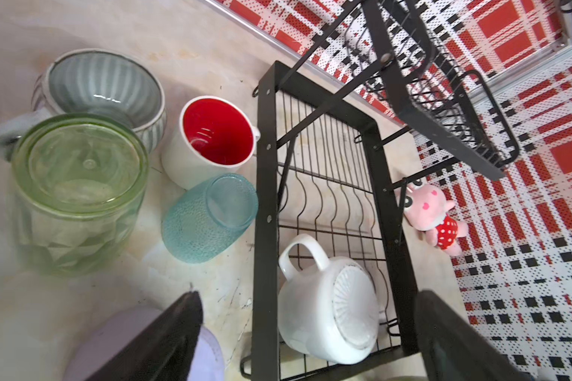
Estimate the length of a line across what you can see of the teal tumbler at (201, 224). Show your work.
True size: about 11.0 cm
Edges: (170, 251), (250, 183)
Apparent size = sqrt((250 - 170)^2 + (251 - 183)^2) = 105 px
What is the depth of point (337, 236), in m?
0.421
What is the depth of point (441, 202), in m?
0.595
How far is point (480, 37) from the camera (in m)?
0.635
